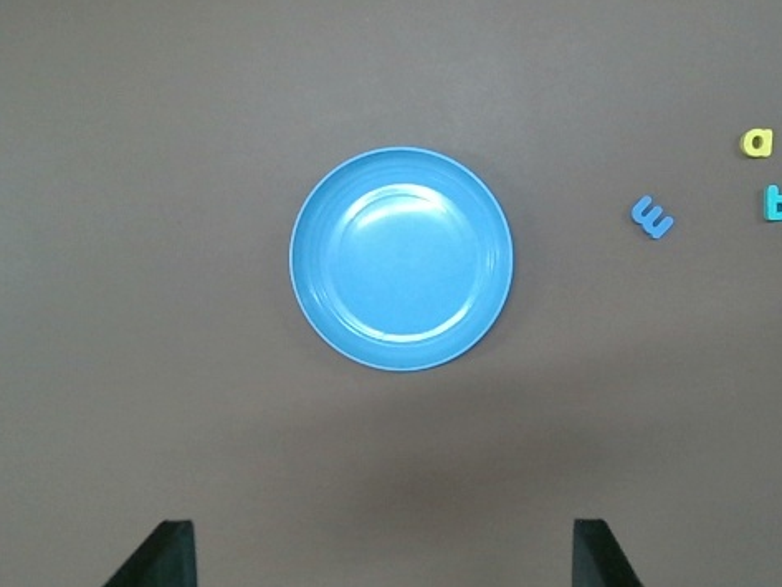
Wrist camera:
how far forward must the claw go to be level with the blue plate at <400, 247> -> Approximately 426 millimeters.
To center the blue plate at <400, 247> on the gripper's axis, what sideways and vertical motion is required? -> 14 millimeters to the left and 65 millimeters up.
